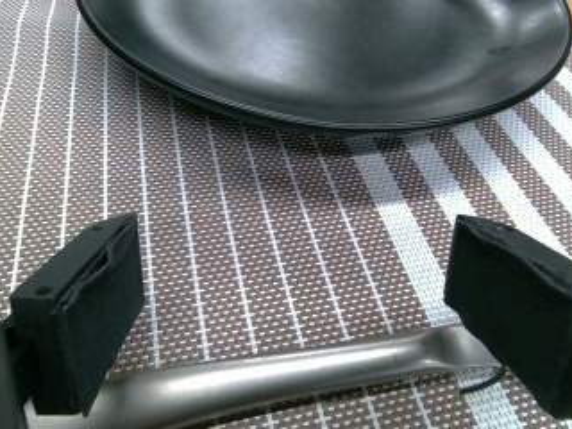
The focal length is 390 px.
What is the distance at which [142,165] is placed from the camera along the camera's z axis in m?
0.133

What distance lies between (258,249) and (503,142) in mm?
111

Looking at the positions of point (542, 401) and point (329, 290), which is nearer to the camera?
point (542, 401)

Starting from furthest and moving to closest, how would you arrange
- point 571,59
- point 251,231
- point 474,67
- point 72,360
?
point 571,59 → point 474,67 → point 251,231 → point 72,360

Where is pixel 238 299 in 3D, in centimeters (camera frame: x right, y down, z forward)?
(-1.4, 2.4, 11.0)

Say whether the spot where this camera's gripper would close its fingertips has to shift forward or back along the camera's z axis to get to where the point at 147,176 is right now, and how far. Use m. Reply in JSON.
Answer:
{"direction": "forward", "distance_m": 0.018}

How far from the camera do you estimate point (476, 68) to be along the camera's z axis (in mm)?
166

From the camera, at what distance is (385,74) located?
16.6 centimetres

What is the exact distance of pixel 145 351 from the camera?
9.9cm

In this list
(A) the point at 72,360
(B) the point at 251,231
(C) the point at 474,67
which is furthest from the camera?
(C) the point at 474,67

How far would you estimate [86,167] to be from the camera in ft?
0.428

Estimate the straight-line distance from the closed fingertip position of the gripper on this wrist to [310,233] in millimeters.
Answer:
13

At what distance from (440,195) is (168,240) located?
95 millimetres

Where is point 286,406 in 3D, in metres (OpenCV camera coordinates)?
(0.000, 0.048, 0.096)

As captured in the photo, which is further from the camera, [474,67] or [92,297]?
[474,67]

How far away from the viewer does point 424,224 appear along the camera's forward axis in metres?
0.133

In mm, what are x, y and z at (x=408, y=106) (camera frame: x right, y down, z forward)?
(45, -40, 147)

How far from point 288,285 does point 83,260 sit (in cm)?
6.1

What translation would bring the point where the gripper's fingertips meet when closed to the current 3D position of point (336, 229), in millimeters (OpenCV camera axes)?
(14, -1, 15)

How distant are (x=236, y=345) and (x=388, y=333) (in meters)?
0.042

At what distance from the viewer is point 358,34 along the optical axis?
0.596 feet

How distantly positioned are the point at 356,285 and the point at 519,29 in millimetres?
145

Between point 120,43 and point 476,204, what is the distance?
0.441ft

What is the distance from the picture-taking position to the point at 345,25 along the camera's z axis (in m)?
0.185

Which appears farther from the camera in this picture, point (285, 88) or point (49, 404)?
point (285, 88)

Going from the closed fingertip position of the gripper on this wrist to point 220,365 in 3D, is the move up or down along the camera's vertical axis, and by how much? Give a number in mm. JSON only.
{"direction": "down", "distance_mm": 32}

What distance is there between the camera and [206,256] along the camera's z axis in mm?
117
